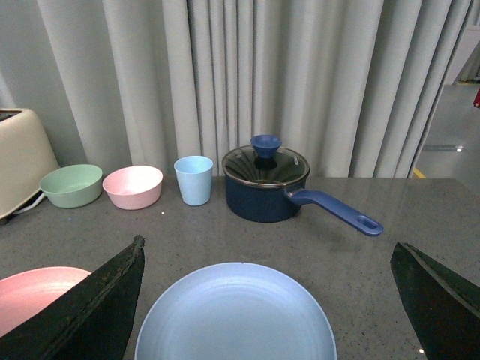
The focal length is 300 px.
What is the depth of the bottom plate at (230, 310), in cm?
36.4
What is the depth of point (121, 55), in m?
0.567
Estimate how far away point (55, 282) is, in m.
0.412
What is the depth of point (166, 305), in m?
0.376
